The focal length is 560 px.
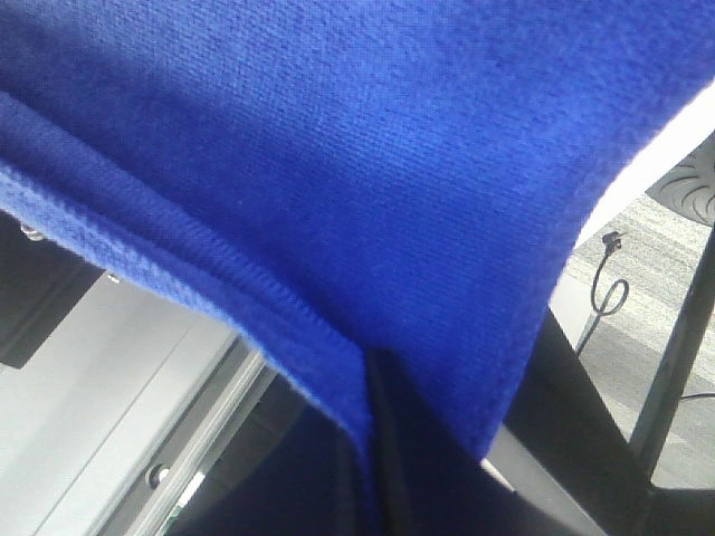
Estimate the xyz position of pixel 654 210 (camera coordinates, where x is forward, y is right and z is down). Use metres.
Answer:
(1.239, 0.651, -0.084)

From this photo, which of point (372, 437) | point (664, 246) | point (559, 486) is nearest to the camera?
point (372, 437)

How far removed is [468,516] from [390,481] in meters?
0.01

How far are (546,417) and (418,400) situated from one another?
16.8cm

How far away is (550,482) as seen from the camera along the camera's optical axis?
23.1cm

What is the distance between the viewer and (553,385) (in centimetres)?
24.9

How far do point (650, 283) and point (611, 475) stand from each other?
1.39 metres

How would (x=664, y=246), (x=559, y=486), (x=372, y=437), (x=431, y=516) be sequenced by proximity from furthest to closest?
(x=664, y=246) > (x=559, y=486) > (x=372, y=437) > (x=431, y=516)

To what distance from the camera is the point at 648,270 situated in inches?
55.94

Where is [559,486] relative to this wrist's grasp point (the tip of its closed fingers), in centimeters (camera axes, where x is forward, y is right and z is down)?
(10.8, 8.1, 6.5)

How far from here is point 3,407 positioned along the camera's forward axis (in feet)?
1.22

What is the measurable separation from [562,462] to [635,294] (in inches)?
57.31

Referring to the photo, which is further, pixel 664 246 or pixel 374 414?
pixel 664 246

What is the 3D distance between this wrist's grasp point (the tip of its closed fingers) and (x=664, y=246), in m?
1.40

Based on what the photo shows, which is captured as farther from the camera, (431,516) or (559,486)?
(559,486)

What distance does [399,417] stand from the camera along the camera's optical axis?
0.09m

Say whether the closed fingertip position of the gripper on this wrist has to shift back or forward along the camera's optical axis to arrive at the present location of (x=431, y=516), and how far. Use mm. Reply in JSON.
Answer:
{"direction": "back", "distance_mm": 57}

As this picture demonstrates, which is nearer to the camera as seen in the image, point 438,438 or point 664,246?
point 438,438

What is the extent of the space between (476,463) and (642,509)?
0.17 m

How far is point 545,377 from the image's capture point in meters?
0.25

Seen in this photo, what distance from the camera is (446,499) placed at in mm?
67

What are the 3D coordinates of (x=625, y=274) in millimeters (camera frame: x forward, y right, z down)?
(1473, 699, 66)

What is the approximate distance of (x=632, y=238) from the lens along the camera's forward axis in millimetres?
1346

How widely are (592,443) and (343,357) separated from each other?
174 mm

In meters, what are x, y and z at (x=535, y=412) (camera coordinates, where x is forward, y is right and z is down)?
(0.241, 0.076, 0.070)

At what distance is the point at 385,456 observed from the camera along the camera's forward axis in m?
0.08
